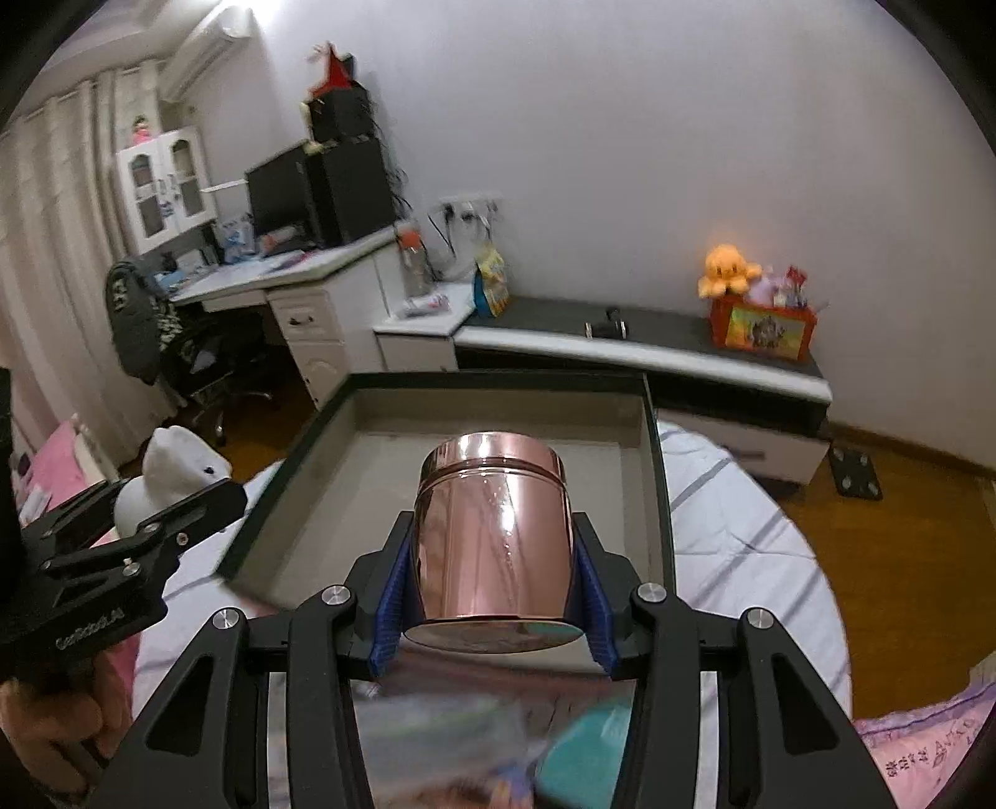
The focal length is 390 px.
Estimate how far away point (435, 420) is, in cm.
36.5
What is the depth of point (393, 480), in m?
0.317
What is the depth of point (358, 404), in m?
0.370
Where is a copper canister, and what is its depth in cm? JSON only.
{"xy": [492, 551], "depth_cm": 8.3}
